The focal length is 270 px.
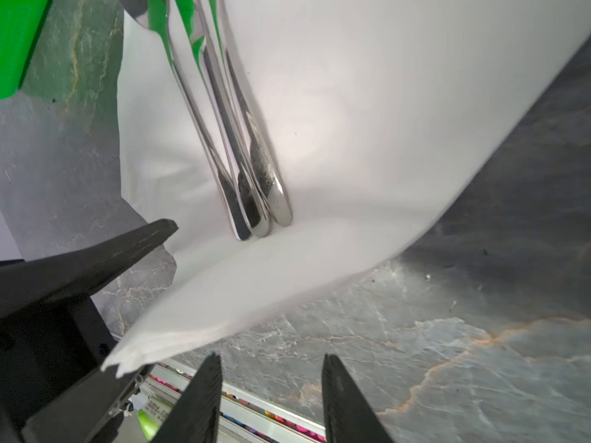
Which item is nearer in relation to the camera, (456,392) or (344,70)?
(344,70)

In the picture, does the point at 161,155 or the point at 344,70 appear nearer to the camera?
the point at 344,70

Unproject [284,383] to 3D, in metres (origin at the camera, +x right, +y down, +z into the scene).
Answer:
(-0.009, 0.107, 0.197)

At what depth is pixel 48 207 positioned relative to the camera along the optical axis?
336 mm

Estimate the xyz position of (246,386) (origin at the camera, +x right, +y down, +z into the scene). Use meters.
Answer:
(-0.040, 0.125, 0.224)

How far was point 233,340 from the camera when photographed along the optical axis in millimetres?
212

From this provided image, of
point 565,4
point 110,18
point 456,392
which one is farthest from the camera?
point 110,18

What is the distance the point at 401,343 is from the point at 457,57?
114 mm

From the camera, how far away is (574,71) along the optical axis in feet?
0.270

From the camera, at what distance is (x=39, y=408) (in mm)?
102

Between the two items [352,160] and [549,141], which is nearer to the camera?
[549,141]

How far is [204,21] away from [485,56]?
0.119 meters

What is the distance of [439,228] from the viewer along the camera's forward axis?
4.44 inches

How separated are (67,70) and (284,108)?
213 mm

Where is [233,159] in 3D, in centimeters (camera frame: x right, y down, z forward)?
(-3.5, -3.2, 14.8)

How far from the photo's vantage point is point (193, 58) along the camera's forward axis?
0.459 feet

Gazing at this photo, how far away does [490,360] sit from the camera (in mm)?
121

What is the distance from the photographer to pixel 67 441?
9.8cm

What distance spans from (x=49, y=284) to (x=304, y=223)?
0.117 meters

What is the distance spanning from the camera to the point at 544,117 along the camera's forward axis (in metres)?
0.088

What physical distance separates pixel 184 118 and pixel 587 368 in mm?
204

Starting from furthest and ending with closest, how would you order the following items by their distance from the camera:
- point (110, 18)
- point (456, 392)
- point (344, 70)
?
point (110, 18), point (456, 392), point (344, 70)

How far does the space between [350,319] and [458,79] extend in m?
0.109
